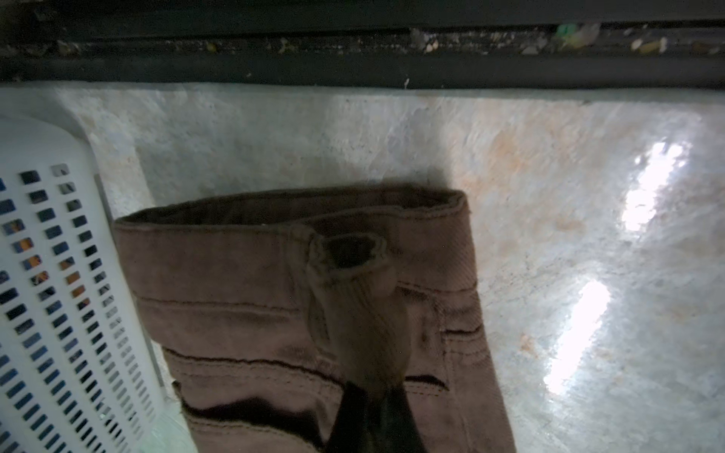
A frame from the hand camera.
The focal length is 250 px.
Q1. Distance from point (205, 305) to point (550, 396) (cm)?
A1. Approx. 16.7 cm.

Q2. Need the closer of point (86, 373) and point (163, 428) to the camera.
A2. Point (86, 373).

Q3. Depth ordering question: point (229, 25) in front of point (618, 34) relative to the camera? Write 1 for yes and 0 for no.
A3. 0

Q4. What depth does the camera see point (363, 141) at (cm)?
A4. Approx. 10.6 cm.

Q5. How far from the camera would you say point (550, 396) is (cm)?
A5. Approx. 12.1 cm.

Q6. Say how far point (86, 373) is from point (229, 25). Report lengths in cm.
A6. Approx. 23.9 cm.

